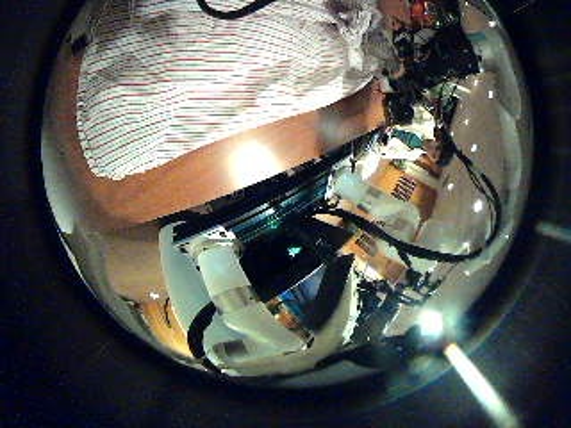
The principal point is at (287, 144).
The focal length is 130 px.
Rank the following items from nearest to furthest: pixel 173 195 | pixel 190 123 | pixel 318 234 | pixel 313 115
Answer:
pixel 190 123, pixel 173 195, pixel 313 115, pixel 318 234

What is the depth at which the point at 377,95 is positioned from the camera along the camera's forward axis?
0.31 metres

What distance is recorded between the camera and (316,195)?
1.434 ft

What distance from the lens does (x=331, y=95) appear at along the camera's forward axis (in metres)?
0.18

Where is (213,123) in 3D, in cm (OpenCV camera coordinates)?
(-6.2, -1.7, 10.4)

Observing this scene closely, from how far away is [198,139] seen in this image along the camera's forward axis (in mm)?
101

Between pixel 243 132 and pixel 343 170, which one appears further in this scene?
pixel 343 170

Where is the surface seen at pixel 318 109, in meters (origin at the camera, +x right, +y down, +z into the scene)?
(0.047, -0.053, 0.200)

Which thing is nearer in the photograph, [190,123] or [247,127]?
[190,123]

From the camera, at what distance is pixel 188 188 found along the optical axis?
0.13 metres

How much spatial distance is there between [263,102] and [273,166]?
0.10 meters

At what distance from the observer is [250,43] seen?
0.09 m

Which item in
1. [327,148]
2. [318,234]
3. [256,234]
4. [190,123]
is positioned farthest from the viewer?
[318,234]

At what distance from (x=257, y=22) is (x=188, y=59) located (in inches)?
2.42

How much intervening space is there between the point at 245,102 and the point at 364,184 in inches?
16.93

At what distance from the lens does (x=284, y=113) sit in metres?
0.14

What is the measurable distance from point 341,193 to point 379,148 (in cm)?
67.8

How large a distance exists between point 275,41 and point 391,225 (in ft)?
1.59

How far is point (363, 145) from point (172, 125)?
3.200ft

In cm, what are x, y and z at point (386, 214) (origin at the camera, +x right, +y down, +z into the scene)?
(28.9, 20.6, 30.9)

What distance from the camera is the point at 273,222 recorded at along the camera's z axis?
35.1 cm

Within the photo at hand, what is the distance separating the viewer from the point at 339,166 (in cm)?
43.4

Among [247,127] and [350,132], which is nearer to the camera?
[247,127]
